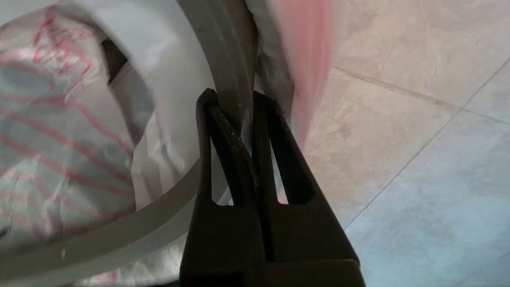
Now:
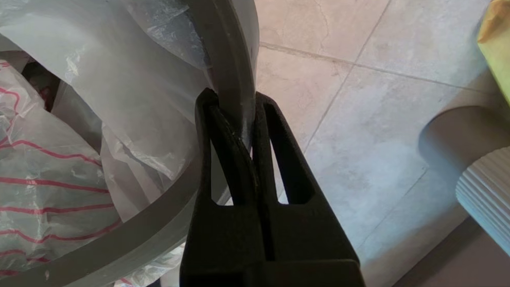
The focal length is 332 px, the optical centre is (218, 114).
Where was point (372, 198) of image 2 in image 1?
[457, 252]
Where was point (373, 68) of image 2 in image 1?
[485, 116]
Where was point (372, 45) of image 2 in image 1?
[488, 92]
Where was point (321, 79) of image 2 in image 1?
[419, 119]
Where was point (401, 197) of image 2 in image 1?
[494, 259]
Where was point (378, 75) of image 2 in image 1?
[489, 124]
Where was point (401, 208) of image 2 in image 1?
[492, 271]
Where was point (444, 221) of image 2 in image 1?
out of view
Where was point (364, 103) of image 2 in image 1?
[466, 151]
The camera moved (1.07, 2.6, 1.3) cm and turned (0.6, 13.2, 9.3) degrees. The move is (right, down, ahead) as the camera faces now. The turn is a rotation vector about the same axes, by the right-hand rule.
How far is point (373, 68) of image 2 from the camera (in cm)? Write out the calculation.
Same point in image 1: (485, 116)
Lens distortion: small
Without the rotation = (485, 116) rotated by (-0.6, -13.2, -9.3) degrees = (375, 87)
Shift in y = 87 − 68 = 19 px
Pixels from centre = 87 − 114 = -27 px
Depth = (focal length × move down − pixels from centre × move ahead) / shift = (332 × 2.6 − (-27) × 1.3) / 19 = (863.2 − (-35.1)) / 19 = 898.3 / 19 = 47.3 cm
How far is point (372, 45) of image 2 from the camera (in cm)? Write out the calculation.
Same point in image 1: (488, 92)
Lens distortion: small
Without the rotation = (488, 92) rotated by (-0.6, -13.2, -9.3) degrees = (374, 66)
Shift in y = 66 − 45 = 21 px
Pixels from centre = 66 − 114 = -48 px
Depth = (focal length × move down − pixels from centre × move ahead) / shift = (332 × 2.6 − (-48) × 1.3) / 21 = (863.2 − (-62.4)) / 21 = 925.6 / 21 = 44.1 cm
